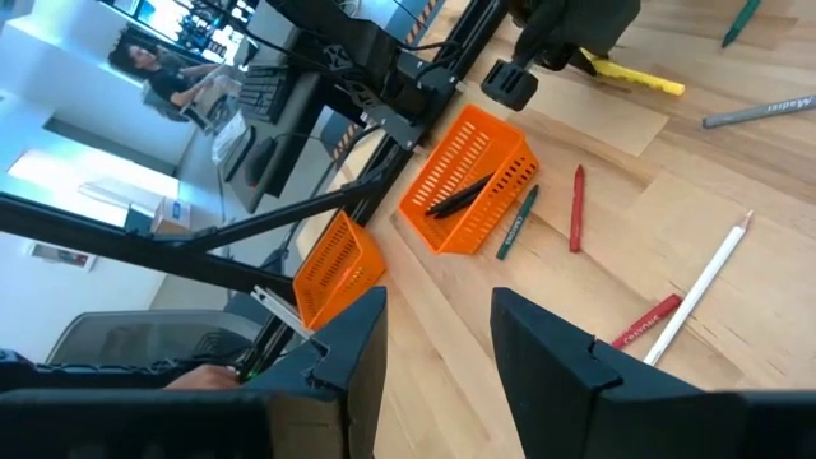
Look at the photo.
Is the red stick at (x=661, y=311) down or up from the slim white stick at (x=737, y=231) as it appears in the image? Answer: down
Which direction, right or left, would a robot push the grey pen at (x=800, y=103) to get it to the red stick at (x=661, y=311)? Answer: left
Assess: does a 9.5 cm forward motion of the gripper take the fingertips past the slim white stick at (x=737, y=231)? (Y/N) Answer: N
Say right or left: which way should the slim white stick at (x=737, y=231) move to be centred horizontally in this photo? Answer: left
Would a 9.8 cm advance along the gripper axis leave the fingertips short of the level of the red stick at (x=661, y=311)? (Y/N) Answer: Y
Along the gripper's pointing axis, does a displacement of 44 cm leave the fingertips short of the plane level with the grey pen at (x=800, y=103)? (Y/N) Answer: N
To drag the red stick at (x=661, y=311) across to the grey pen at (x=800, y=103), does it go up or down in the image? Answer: up
